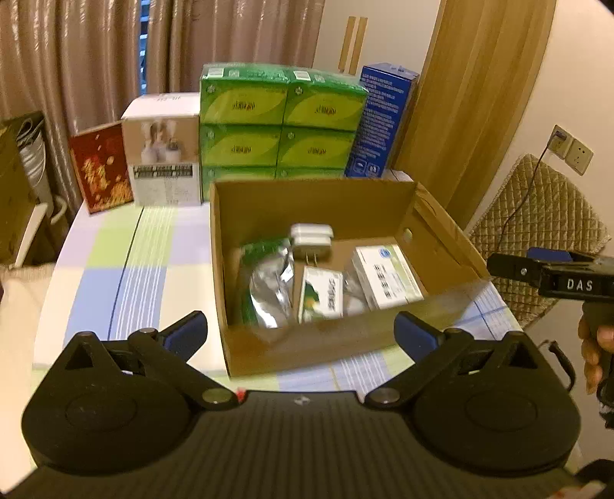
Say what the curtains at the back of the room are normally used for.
covering a window
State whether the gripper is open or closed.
open
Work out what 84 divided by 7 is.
12
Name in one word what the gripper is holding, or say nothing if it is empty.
nothing
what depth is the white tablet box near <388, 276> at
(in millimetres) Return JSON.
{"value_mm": 381}
